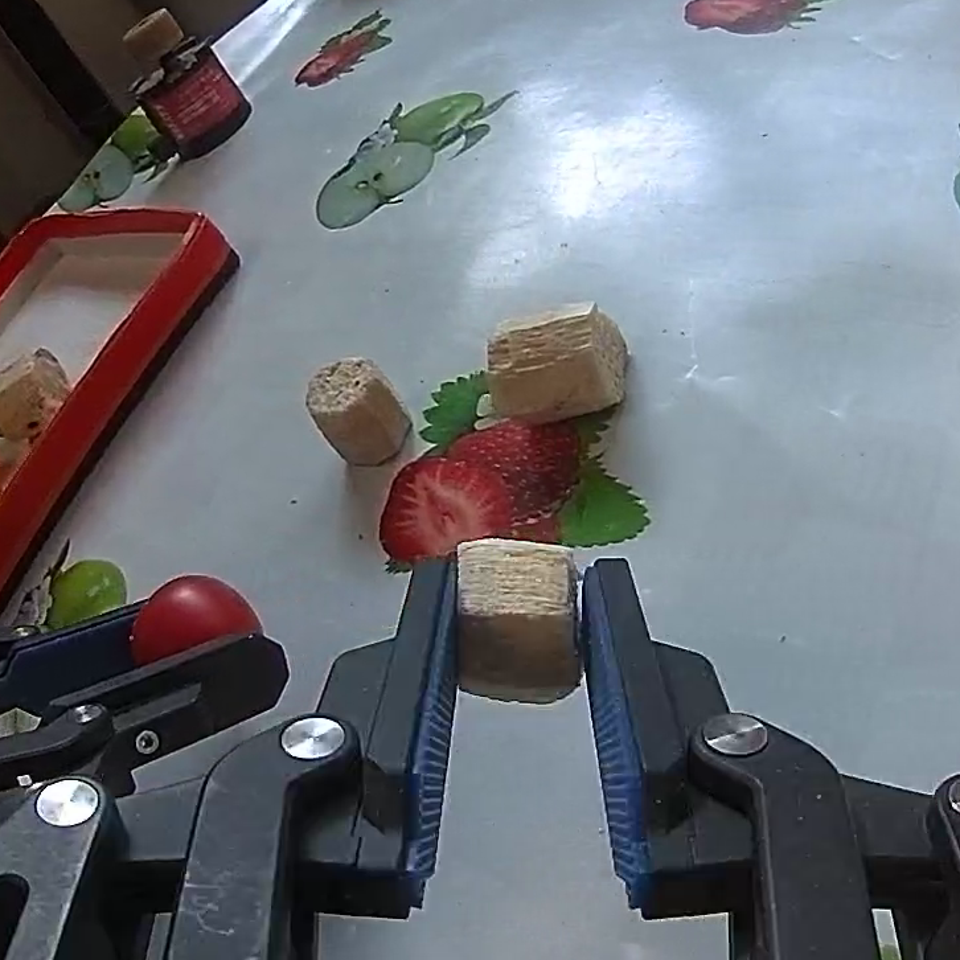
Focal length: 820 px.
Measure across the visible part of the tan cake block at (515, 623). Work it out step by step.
Physical span ~ 2.5 cm
Opposite edges: (512, 541), (518, 703)
Span in pixels = sqrt((518 - 512)**2 + (703 - 541)**2) = 162 px
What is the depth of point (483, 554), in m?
0.123
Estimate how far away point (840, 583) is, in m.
0.158
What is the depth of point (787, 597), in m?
0.161
